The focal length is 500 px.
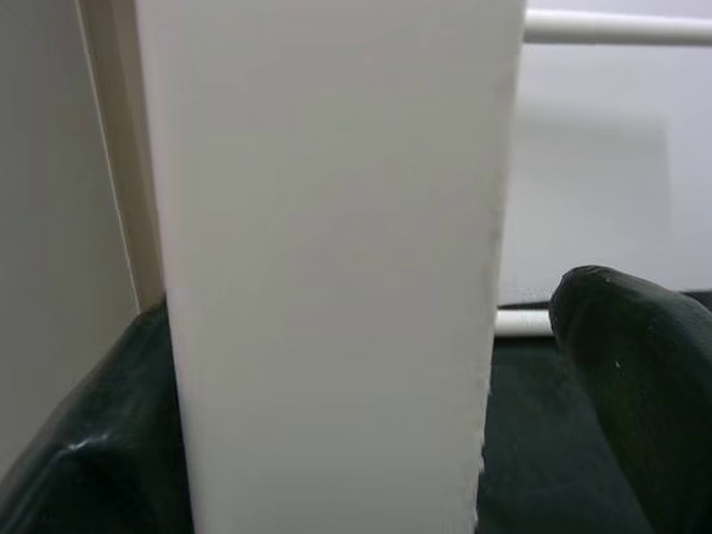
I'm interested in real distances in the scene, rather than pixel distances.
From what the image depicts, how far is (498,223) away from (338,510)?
42mm

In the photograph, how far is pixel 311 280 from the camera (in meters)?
0.06

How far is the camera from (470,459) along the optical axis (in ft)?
0.21

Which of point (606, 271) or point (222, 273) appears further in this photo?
point (606, 271)

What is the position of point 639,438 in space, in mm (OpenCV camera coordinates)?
(41, 25, 70)

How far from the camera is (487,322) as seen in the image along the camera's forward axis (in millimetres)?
60

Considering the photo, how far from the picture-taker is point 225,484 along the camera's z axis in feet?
0.21

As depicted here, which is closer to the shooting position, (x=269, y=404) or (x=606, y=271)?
(x=269, y=404)

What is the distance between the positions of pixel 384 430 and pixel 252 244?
0.03m

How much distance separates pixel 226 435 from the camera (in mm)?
62

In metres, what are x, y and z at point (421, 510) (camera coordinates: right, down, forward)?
(0.008, 0.032, 0.064)

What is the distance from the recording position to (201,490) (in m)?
0.06

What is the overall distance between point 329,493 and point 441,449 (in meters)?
0.01

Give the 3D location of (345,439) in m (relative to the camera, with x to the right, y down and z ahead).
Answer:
(-0.001, 0.022, 0.061)

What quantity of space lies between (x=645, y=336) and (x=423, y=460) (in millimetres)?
36

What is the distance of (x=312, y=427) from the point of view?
0.06 meters

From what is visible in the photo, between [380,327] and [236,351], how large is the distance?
17 millimetres

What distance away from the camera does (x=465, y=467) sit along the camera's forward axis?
63 millimetres

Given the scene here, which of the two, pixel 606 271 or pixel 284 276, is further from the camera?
pixel 606 271

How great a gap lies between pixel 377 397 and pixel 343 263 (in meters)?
0.02

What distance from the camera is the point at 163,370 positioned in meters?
0.06
